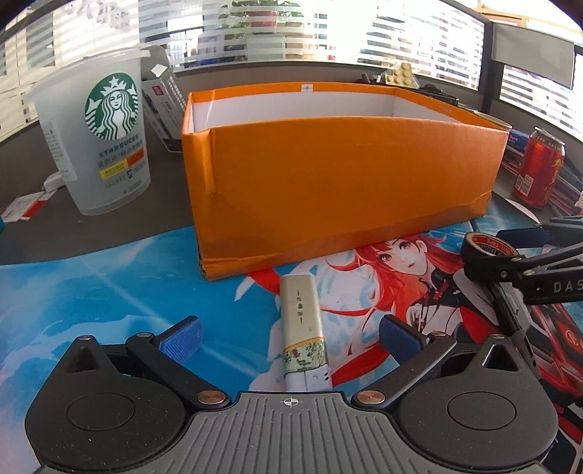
Query: From where the camera stands, is the point at (128, 149) or the point at (318, 387) closer?
Result: The point at (318, 387).
Query: Can you tell how far the point at (367, 72) is from the camera?
Result: 40.8 cm.
Query: How far from the camera would you say the point at (135, 251) is?
Result: 20.7 cm.
